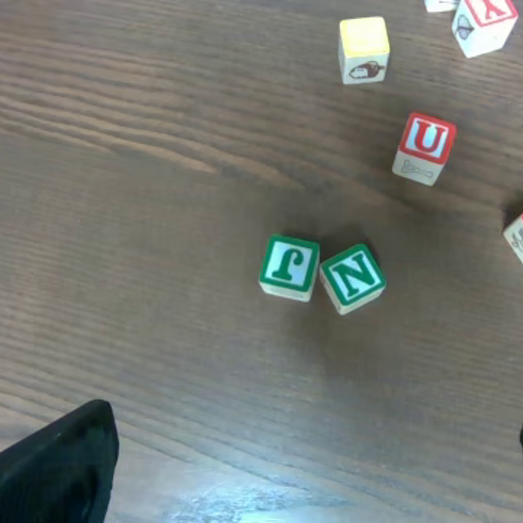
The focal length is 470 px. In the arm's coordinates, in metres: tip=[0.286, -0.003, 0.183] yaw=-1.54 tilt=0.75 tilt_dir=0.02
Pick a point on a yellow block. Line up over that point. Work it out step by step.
Yellow block: pixel (365, 41)
Spot straight below the gripper: (309, 414)
Gap right in the image ≈ 0.034 m
Gap up in the image ≈ 0.235 m
Image right, in the arm's axes = (cos(yaw), sin(yaw)) = (cos(-1.54), sin(-1.54)) = (0.031, -1.000)
Image up, in the arm's axes = (-sin(yaw), cos(yaw)) = (1.000, 0.031)
Move = gap right × image right + gap up × image up = 0.034 × (0.031, -1.000) + 0.235 × (1.000, 0.031) = (0.236, -0.027) m
New position = tip + move = (0.286, -0.003) + (0.236, -0.027) = (0.522, -0.030) m
Length of the move = √(0.236² + (-0.027)²) = 0.238 m
Lined up before moving (within 0.02 m)? 0.238 ≥ 0.02, so no
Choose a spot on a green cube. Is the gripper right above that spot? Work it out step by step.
Green cube: pixel (349, 270)
Spot straight below the gripper: (309, 414)
Gap right in the image ≈ 0.021 m
Gap up in the image ≈ 0.078 m
Image right, in the arm's axes = (cos(yaw), sin(yaw)) = (cos(-1.54), sin(-1.54)) = (0.031, -1.000)
Image up, in the arm's axes = (-sin(yaw), cos(yaw)) = (1.000, 0.031)
Move = gap right × image right + gap up × image up = 0.021 × (0.031, -1.000) + 0.078 × (1.000, 0.031) = (0.079, -0.019) m
New position = tip + move = (0.286, -0.003) + (0.079, -0.019) = (0.365, -0.022) m
Length of the move = √(0.079² + (-0.019)²) = 0.081 m
Lined up (within 0.02 m)? 0.081 ≥ 0.02, so no
